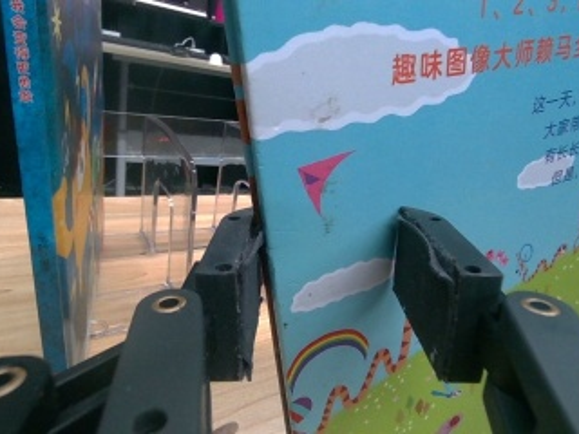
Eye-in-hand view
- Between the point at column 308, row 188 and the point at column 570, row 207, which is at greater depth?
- The point at column 570, row 207
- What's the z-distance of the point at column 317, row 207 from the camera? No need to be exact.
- About 8 centimetres
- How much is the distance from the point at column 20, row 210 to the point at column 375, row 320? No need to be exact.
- About 42 centimetres
